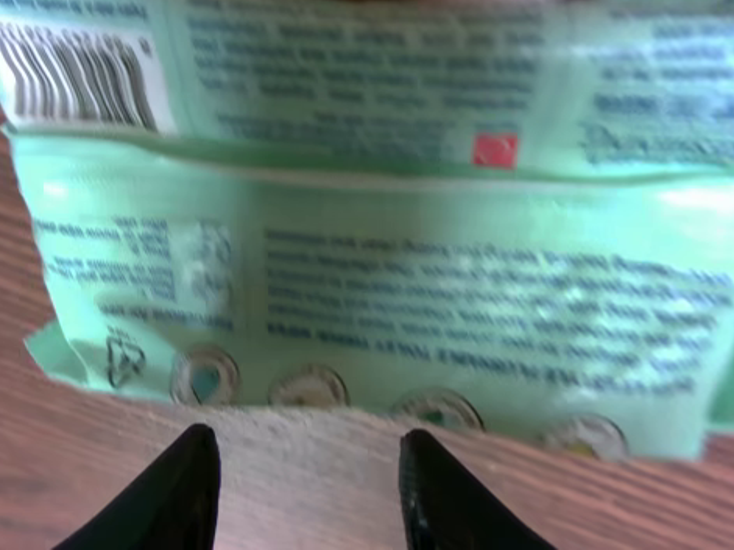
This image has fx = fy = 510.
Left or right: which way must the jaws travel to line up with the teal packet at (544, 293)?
Right.

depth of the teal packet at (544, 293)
7.7 centimetres.

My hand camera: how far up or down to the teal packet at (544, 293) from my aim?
Up: 3.5 centimetres.

